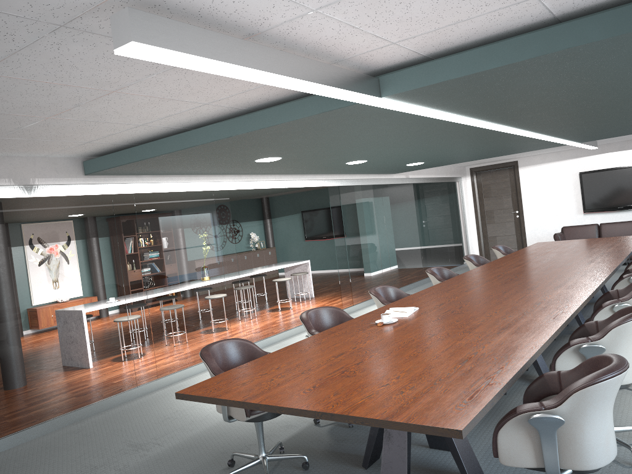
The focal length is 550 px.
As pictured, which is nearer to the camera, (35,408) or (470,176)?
(35,408)

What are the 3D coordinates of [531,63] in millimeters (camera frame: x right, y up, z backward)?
(1028, 827, -2616)

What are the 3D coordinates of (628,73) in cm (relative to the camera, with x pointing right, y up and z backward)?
(178, 94, -312)

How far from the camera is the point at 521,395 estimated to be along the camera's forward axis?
3893 millimetres

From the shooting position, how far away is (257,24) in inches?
83.0

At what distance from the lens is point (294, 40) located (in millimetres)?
2346

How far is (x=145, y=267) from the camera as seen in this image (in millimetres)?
5218

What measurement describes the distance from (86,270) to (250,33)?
3.26 metres

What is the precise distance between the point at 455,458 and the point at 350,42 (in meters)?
2.08

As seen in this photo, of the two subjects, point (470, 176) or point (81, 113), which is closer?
point (81, 113)

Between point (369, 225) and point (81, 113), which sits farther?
point (369, 225)

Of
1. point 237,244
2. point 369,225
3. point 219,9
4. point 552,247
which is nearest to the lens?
point 219,9

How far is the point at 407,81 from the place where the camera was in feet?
9.43

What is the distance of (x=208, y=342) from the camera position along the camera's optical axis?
19.0 feet

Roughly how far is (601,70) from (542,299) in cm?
150

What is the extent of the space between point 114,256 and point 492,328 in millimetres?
3424

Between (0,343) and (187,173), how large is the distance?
7.37 ft

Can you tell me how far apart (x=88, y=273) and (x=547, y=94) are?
12.7 ft

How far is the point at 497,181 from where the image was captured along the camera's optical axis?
11804 mm

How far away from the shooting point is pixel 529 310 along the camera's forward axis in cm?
335

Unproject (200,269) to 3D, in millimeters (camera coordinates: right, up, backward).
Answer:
(-1215, -342, -5778)

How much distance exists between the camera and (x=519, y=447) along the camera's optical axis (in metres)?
2.05

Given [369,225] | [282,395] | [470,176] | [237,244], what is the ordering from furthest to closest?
1. [237,244]
2. [470,176]
3. [369,225]
4. [282,395]
